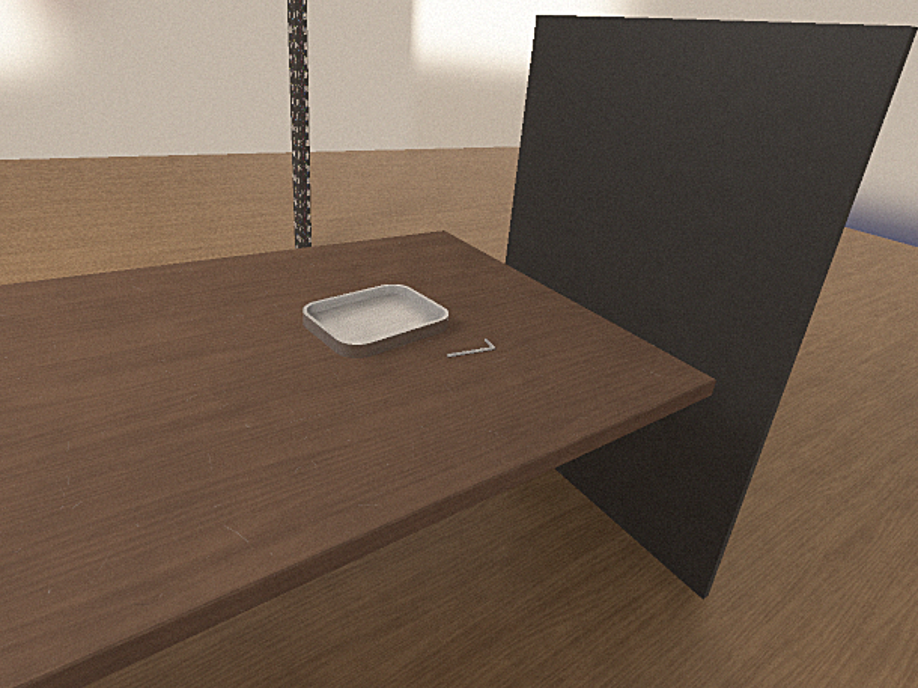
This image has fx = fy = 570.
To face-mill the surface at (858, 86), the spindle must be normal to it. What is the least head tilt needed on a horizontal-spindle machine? 0°
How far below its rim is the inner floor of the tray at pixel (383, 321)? 1.7cm
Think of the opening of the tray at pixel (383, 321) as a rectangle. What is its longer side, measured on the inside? 19.1cm
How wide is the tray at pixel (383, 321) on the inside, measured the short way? 15.1cm
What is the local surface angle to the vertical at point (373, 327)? 90°
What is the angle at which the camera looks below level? 29°
